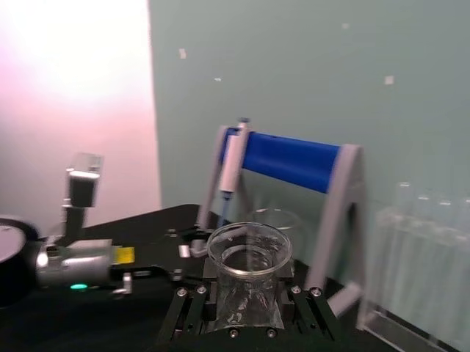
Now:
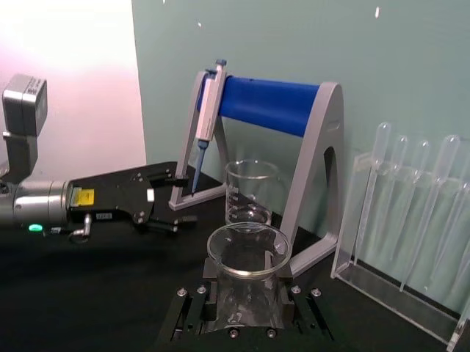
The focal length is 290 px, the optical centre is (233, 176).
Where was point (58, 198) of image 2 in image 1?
[101, 258]
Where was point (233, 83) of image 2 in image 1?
[255, 139]
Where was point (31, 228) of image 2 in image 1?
[75, 286]
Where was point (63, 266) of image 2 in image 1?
[95, 320]
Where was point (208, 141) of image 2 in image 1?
[231, 192]
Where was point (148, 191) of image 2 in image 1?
[180, 246]
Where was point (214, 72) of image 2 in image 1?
[238, 130]
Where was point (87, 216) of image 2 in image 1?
[127, 274]
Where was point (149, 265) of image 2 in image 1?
hidden
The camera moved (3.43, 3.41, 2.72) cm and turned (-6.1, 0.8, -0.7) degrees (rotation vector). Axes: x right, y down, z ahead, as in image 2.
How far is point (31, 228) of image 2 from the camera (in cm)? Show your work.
In image 1: (75, 286)
Lens distortion: small
With the camera's turn undone = (75, 286) rotated by (6.1, -0.8, 0.7) degrees = (74, 251)
Shift in x = 74 - 31 = 43 px
Pixels from centre = 74 - 233 = -159 px
Depth = (focal length × move right - pixels from centre × move ahead) / shift = (290 × 3.43 - (-159) × 2.72) / 43 = (994.7 - (-432.48)) / 43 = 1427.18 / 43 = 33.2 cm
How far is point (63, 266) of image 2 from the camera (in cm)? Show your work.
In image 1: (95, 320)
Lens distortion: small
With the camera's turn undone = (95, 320) rotated by (6.1, -0.8, 0.7) degrees = (95, 282)
Shift in x = 95 - 63 = 32 px
Pixels from centre = 95 - 233 = -138 px
Depth = (focal length × move right - pixels from centre × move ahead) / shift = (290 × 3.43 - (-138) × 2.72) / 32 = (994.7 - (-375.36)) / 32 = 1370.06 / 32 = 42.8 cm
